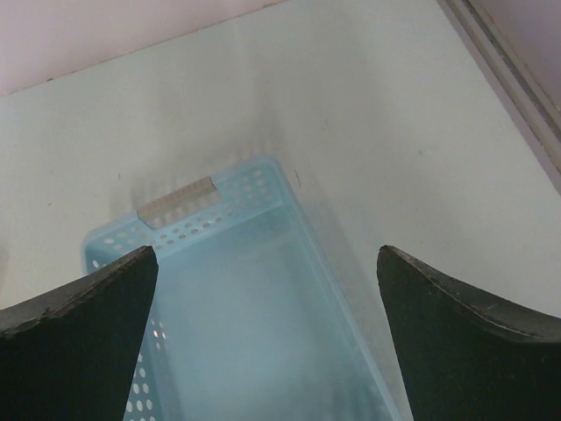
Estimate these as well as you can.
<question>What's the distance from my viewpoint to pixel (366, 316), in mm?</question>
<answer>360 millimeters.</answer>
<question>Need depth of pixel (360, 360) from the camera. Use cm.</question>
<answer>34.3 centimeters.</answer>
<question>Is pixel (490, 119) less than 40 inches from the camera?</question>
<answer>Yes.</answer>
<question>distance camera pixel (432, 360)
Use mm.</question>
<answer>103 millimeters.</answer>
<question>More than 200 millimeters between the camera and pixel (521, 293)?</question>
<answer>Yes.</answer>
